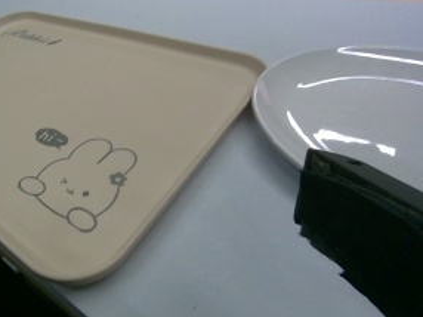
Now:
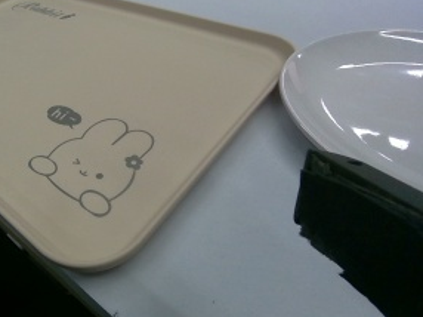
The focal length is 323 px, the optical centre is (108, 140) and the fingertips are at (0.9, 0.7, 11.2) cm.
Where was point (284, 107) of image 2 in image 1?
[257, 121]
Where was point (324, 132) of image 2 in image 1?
[292, 143]
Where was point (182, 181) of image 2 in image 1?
[164, 195]
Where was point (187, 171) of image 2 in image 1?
[168, 185]
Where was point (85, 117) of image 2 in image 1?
[71, 138]
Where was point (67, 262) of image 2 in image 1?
[55, 277]
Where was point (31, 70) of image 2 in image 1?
[20, 95]
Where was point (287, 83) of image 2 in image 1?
[258, 99]
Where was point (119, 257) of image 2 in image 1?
[104, 268]
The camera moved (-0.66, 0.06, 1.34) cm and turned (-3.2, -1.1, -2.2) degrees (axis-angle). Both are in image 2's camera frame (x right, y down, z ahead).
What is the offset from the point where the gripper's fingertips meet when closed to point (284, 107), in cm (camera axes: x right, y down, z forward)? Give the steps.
Match in image 1: (257, 121)
Lens distortion: small
With the camera's turn undone = (257, 121) rotated by (3.2, 1.1, 2.2) degrees = (266, 109)
Disparity in x = 266 - 284 = -18 px
Pixels from centre = 266 - 108 = 158 px
Depth = (focal length · move right - pixels from centre · move ahead) / disparity = (323 · (-0.66) - 158 · 1.34) / (-18) = (-213.18 - 211.72) / (-18) = -424.9 / (-18) = 23.6 cm
Right of the camera = (x - centre x) · depth / focal length = (284 - 108) · 23.6 / 323 = 12.9 cm
Down from the camera = (y - centre y) · depth / focal length = (107 - 140) · 23.6 / 323 = -2.4 cm
From the fingertips = (right, down, depth) - fingertips = (12.9, -2.4, 23.6) - (0.9, 0.7, 11.2) = (12.0, -3.1, 12.4) cm
Between the fingers? no
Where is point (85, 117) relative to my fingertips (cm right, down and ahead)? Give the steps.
Match in image 1: (71, 138)
Lens distortion: small
With the camera's turn undone = (71, 138) rotated by (3.2, 1.1, 2.2) degrees = (78, 119)
Disparity in x = 78 - 85 = -7 px, too small to triangulate
Depth ≈ 24.7 cm
Right of the camera = (x - centre x) · depth / focal length = (85 - 108) · 24.7 / 323 = -1.8 cm
Down from the camera = (y - centre y) · depth / focal length = (117 - 140) · 24.7 / 323 = -1.8 cm
From the fingertips = (right, down, depth) - fingertips = (-1.8, -1.8, 24.7) - (0.9, 0.7, 11.2) = (-2.7, -2.5, 13.5) cm
Between the fingers? no
